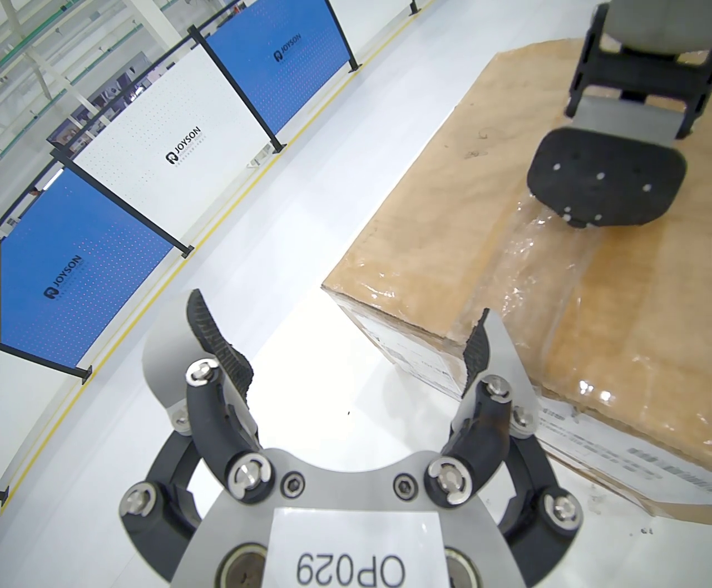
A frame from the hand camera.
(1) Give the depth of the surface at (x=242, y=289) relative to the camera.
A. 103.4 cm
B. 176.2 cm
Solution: B
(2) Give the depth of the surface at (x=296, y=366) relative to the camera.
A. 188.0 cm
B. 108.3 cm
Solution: B
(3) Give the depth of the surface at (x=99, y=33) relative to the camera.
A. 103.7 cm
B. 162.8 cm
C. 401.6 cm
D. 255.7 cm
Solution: C
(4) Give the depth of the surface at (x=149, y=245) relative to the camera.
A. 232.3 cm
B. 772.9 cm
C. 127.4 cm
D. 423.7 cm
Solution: A
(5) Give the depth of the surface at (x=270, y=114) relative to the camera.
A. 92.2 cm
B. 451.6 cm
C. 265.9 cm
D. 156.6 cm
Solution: C
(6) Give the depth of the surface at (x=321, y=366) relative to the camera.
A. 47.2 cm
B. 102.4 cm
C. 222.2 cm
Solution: B
